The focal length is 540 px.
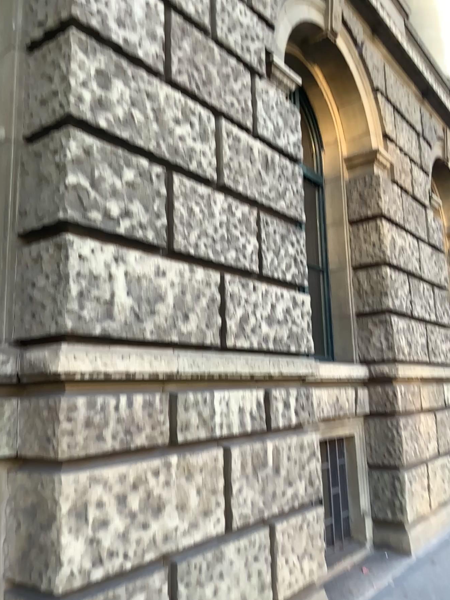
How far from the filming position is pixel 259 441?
11.1 feet

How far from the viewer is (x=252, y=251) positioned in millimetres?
3581

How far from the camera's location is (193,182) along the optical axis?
3.14 m

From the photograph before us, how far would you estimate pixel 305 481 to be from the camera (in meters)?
3.75

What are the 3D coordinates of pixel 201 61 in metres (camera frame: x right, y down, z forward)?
(-0.15, -1.51, 3.38)

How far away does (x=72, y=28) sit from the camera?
257cm

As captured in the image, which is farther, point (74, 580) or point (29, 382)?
point (29, 382)

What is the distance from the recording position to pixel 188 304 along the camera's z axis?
2.96m

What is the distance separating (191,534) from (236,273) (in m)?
1.52

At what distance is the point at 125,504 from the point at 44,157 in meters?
1.64

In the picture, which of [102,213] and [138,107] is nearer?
[102,213]

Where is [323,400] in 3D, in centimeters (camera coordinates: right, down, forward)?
(88, 90, 483)

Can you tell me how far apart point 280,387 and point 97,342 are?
1.65 metres

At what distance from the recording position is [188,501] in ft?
9.18

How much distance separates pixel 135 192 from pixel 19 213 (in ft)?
1.87

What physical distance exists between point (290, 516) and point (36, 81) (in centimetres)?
300

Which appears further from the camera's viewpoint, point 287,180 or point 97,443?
point 287,180

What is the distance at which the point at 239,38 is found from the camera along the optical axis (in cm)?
382

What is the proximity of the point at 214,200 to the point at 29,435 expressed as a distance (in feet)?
5.67

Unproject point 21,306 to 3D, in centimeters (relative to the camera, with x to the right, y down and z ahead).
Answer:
(-92, 3, 245)

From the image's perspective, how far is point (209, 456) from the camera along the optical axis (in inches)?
117

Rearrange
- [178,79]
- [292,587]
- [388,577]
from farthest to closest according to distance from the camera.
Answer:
[388,577]
[292,587]
[178,79]

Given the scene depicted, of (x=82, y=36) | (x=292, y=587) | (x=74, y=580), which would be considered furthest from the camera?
(x=292, y=587)
